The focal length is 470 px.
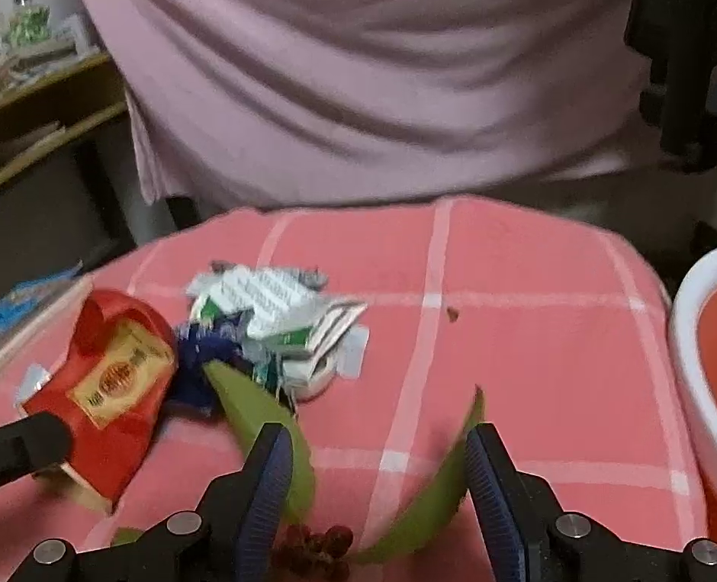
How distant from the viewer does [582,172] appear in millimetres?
894

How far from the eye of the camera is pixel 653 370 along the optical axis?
0.17m

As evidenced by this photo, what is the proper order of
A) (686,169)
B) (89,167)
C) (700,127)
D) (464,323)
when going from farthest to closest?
(89,167)
(686,169)
(700,127)
(464,323)

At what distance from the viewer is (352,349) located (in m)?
0.21

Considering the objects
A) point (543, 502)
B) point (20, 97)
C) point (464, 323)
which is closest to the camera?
point (543, 502)

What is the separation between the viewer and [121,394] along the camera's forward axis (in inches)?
6.28

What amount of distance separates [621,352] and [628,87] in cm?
82.9

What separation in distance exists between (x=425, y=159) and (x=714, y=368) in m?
0.79

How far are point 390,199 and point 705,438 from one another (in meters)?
0.91

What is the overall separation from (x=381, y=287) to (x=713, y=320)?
0.20 metres

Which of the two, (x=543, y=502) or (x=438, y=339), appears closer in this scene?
(x=543, y=502)

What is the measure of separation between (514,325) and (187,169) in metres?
1.00

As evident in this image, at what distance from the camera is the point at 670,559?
5.9cm

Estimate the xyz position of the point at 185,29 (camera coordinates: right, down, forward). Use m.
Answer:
(-0.380, -0.576, 0.865)

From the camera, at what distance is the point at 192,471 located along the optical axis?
0.17m

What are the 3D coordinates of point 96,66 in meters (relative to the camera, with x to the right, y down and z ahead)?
(-0.603, -0.520, 0.867)

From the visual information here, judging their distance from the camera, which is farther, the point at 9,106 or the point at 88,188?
the point at 88,188

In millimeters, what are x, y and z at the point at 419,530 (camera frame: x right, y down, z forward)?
(17, 69, 121)

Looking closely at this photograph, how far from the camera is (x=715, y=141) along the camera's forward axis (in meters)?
0.43

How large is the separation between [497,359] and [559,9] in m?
0.83

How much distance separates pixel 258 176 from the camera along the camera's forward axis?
3.320 feet

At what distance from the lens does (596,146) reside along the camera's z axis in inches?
33.69

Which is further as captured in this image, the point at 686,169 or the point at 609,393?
the point at 686,169
